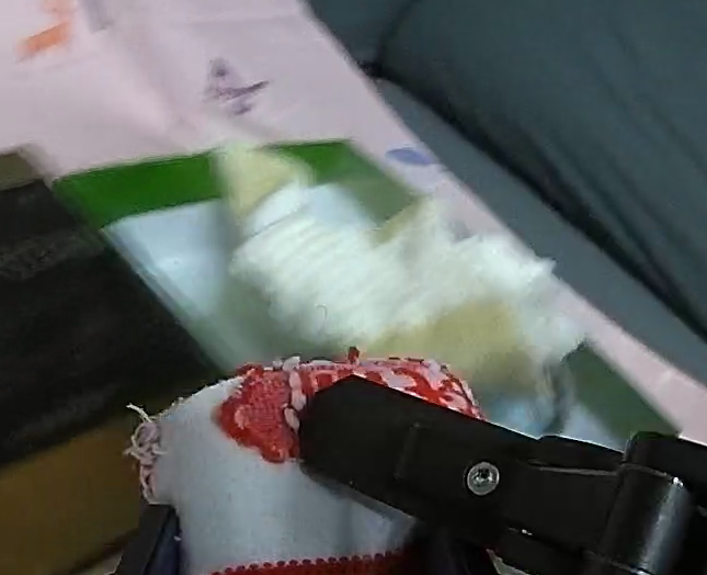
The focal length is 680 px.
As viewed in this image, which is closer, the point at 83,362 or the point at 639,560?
the point at 639,560

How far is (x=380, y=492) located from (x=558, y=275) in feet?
1.817

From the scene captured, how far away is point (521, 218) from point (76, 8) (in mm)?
468

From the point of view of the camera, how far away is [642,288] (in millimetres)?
688

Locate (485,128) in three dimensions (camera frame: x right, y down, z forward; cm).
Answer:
(15.4, -18.6, 76.5)

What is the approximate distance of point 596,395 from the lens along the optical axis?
0.343 metres

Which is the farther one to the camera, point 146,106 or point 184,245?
point 146,106

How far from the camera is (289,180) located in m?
0.330

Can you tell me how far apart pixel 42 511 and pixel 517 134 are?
2.206ft

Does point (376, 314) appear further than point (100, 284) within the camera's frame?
Yes

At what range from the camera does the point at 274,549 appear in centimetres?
10.2

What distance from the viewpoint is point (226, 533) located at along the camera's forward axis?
0.103 m

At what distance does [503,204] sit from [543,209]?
6.9 centimetres

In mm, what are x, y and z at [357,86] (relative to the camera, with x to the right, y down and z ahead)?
(6, -195, 634)

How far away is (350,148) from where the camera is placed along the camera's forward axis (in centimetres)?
42.7

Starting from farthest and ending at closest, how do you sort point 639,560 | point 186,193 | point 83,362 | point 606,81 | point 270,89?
point 606,81 → point 270,89 → point 186,193 → point 83,362 → point 639,560

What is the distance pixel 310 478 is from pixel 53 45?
49.3 centimetres

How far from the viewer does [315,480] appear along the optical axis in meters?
0.106

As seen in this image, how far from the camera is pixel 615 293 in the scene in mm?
643

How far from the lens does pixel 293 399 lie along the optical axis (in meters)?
0.110

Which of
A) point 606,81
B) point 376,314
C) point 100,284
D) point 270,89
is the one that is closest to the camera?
point 100,284

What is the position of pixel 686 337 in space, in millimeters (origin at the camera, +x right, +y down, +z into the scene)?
(349, 46, 645)

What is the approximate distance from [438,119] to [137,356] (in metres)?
0.677
